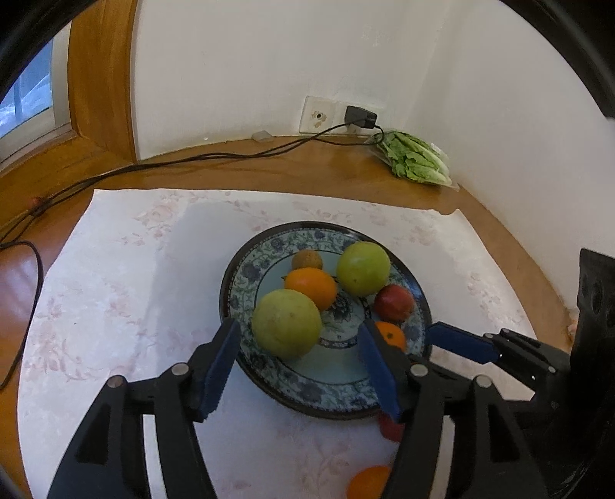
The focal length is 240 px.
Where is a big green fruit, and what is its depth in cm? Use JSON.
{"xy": [287, 324], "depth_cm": 12.7}
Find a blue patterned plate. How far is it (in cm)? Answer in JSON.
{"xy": [325, 383], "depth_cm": 14.1}
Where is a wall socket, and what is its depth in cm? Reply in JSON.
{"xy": [321, 115], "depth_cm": 44.4}
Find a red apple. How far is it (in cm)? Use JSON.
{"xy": [394, 304], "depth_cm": 16.8}
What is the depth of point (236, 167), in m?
0.33
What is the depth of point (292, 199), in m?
0.29
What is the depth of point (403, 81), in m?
0.47
